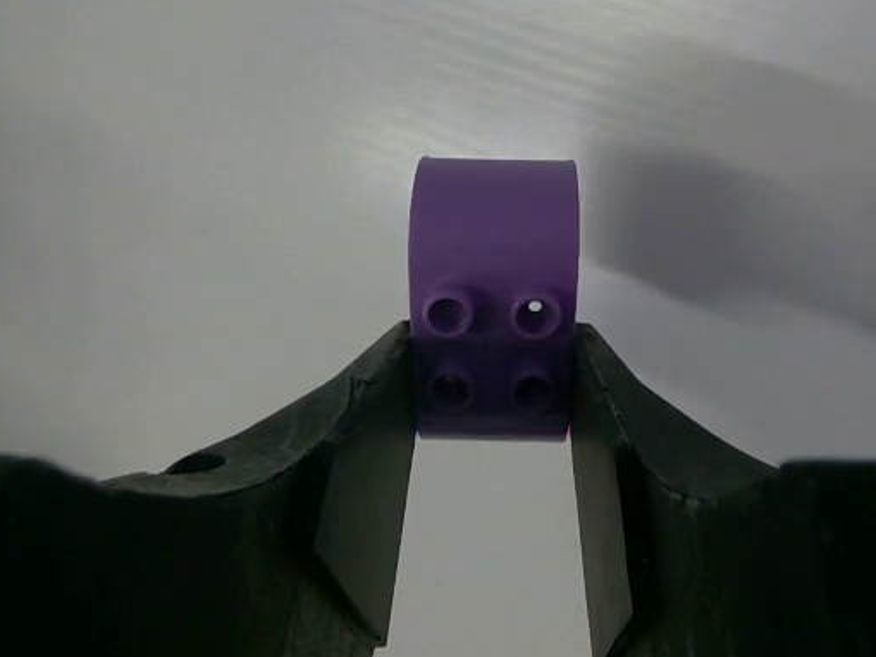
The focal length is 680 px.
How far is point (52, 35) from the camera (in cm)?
30.5
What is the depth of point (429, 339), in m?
0.129
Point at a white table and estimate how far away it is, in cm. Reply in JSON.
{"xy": [214, 50], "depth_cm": 25.6}
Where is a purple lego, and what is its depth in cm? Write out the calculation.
Pixel: (491, 231)
Edge pixels: (493, 160), (493, 439)
Size in pixels = 439 - 160 = 279 px
Physical size ≈ 5.5 cm
Depth = focal length · physical size / size in pixels = 680 · 5.5 / 279 = 13.4 cm
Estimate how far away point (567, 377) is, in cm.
13.0
